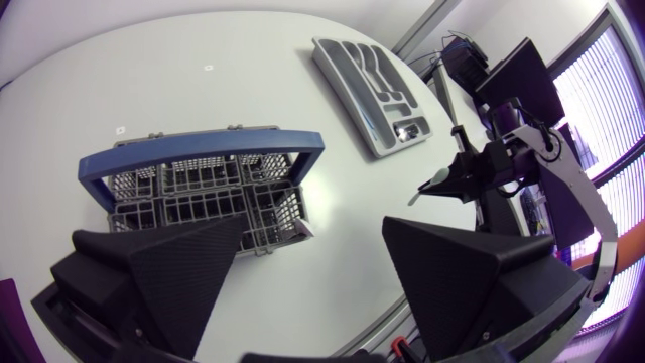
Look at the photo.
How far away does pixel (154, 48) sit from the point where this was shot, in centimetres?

Looks like 39.8 centimetres.

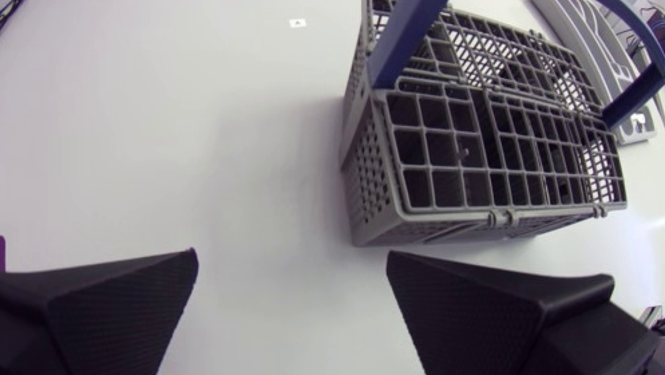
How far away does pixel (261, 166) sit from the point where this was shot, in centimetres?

Looks like 25.0 centimetres.

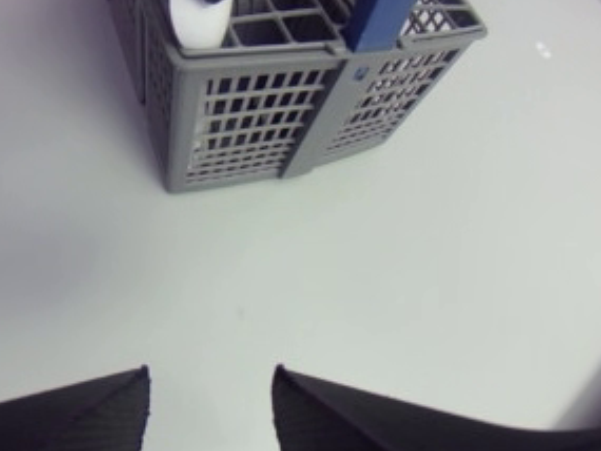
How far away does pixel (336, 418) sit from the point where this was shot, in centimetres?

Looks like 6.8 centimetres.

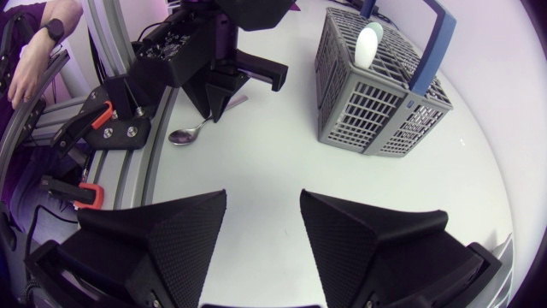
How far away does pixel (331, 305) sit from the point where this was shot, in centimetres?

Looks like 6.7 centimetres.

